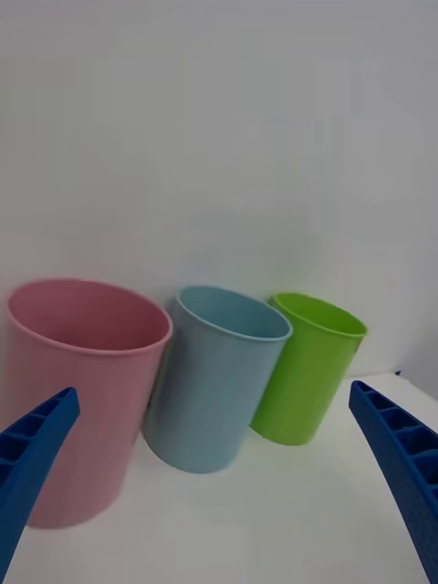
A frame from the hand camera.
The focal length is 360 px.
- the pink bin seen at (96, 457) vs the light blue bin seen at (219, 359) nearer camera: the pink bin
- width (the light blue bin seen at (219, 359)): 14 centimeters
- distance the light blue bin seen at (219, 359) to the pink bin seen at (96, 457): 17 centimeters
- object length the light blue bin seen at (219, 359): 26 centimeters
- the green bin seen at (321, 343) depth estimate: 54 centimeters
